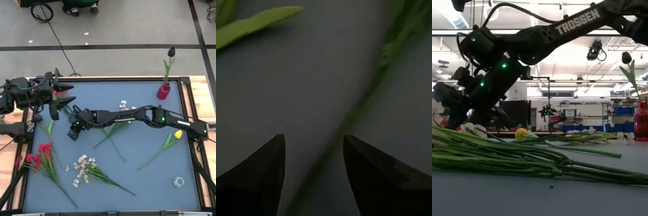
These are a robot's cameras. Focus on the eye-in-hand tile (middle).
1. What left-right and up-down translation of the end effector aligns it with the green stem at x=362, y=107, leaving depth alone? Reply in plain English.
Jog 31 mm to the right and 12 mm up.
2. What left-right and up-down translation of the end effector aligns it with the long leaf at x=246, y=25, leaving depth alone? Reply in plain English.
Jog 52 mm to the left and 64 mm up.
3. Is the long leaf at x=246, y=25 beyond where the jaws end up after a 50 mm advance along their pointing direction?
Yes.
4. Would the gripper still be short of the green stem at x=362, y=107 after advancing 50 mm in the direction it points?
No.
